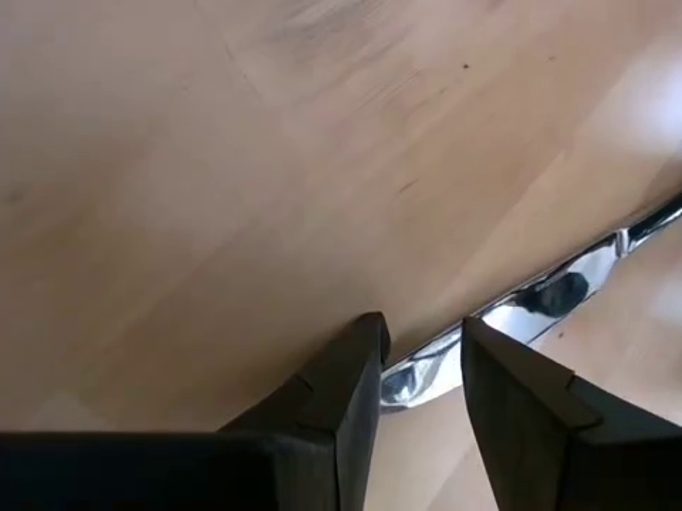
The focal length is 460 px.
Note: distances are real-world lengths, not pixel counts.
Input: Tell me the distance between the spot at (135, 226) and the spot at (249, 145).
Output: 25 millimeters
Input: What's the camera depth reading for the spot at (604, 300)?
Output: 150 millimeters
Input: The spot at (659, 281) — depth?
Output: 167 millimeters
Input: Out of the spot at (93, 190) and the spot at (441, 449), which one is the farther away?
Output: The spot at (441, 449)
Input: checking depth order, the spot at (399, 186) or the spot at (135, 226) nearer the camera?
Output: The spot at (135, 226)
